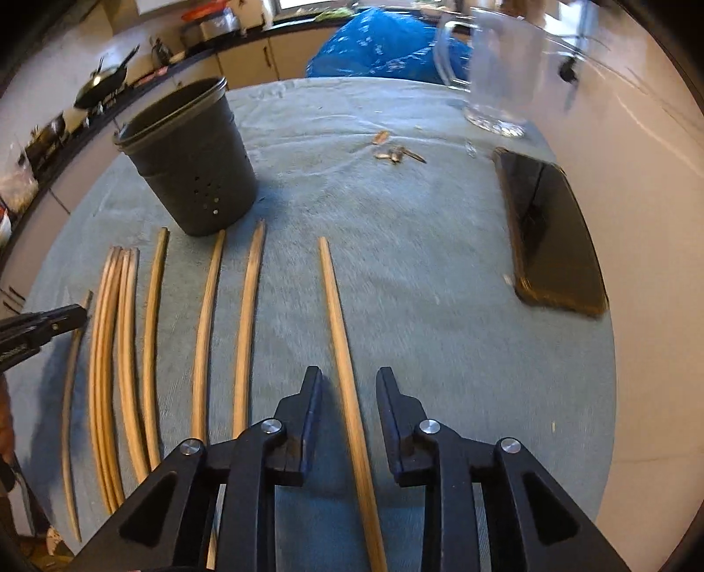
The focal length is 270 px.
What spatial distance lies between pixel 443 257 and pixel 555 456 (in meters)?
0.14

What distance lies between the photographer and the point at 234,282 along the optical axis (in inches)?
6.31

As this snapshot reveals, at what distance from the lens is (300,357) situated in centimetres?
13.6

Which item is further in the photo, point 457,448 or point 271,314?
point 271,314

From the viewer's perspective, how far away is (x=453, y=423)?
115mm

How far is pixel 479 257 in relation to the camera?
6.07 inches

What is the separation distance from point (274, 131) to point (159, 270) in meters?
0.19

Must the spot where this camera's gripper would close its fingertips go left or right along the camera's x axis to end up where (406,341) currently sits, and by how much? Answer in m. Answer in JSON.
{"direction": "right", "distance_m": 0.029}

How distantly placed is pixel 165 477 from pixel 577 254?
0.813ft

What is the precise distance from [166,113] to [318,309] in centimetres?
14.4

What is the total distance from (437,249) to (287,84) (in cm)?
39.6

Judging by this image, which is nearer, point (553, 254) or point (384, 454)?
point (384, 454)

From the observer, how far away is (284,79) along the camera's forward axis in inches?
41.28

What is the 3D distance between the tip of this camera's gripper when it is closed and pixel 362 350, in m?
0.02

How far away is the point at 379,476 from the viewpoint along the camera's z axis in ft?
0.35

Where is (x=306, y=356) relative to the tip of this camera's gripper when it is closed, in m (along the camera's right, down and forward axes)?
(-0.022, -0.010, 0.007)

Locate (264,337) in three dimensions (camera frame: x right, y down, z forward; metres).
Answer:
(-0.045, 0.018, 0.142)

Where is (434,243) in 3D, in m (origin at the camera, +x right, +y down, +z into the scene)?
(0.054, -0.038, 0.161)

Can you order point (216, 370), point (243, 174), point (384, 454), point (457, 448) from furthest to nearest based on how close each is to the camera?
point (243, 174), point (216, 370), point (384, 454), point (457, 448)

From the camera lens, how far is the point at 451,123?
0.23m

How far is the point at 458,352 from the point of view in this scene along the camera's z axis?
13.0 cm

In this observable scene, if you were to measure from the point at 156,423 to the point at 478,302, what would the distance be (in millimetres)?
205

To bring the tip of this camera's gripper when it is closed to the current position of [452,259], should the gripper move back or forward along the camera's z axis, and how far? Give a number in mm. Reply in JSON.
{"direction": "forward", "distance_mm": 25}

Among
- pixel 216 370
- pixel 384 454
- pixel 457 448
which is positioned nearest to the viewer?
pixel 457 448

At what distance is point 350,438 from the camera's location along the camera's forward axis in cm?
11.5

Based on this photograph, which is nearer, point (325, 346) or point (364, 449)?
point (364, 449)

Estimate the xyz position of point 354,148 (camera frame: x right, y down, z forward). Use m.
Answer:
(0.007, -0.139, 0.213)
